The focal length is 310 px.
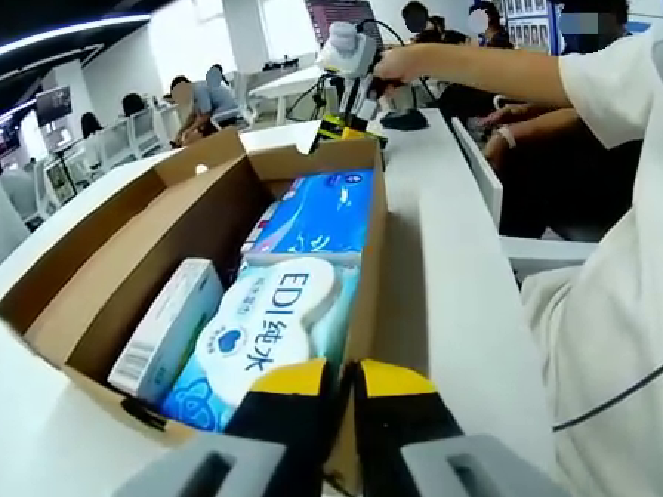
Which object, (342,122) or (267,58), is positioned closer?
(342,122)

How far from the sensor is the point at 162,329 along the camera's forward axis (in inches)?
6.71

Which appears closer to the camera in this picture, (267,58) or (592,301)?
(592,301)

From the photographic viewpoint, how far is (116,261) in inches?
8.48

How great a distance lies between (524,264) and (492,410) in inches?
10.90

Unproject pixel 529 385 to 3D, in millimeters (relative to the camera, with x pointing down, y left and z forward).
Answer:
(93, -129, 161)

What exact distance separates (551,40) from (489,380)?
2.76 m

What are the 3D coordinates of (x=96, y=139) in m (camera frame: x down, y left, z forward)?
(-0.996, 2.275, 2.230)

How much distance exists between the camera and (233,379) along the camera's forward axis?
5.53 inches

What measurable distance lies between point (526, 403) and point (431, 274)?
0.466 ft

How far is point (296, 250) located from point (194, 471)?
18.5cm

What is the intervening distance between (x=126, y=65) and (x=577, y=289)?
658.8 cm

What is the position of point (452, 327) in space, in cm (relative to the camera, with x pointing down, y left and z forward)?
(6.1, -9.0, 21.7)

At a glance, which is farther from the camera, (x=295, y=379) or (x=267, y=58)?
(x=267, y=58)

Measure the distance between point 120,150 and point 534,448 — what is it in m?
3.52

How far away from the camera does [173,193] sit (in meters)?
0.34

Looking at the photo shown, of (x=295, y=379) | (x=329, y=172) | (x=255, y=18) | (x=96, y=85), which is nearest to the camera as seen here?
(x=295, y=379)

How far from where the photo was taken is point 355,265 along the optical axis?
212 mm

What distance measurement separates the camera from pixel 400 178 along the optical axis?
16.72 inches

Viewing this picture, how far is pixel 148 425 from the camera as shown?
4.19 inches

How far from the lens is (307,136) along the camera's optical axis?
672mm

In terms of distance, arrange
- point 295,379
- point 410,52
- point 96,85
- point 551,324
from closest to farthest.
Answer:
point 295,379 → point 551,324 → point 410,52 → point 96,85

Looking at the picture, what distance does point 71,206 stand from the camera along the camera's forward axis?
28.53 inches
